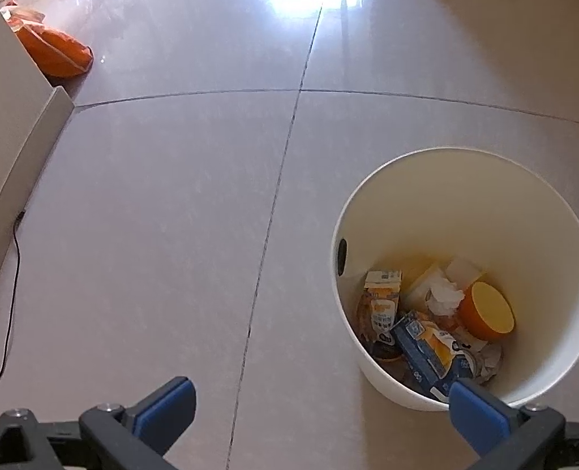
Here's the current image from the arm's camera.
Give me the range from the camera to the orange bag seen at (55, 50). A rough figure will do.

709mm

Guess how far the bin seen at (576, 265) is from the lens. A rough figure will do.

291mm

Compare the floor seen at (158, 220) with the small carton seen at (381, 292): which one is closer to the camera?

the small carton

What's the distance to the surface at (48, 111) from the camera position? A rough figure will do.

712mm

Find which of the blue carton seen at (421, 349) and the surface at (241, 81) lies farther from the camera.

the surface at (241, 81)

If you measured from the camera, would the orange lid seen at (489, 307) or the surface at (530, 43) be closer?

the orange lid seen at (489, 307)

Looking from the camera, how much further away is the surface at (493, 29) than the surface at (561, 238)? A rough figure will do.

424mm

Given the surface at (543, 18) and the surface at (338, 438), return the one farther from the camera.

the surface at (543, 18)

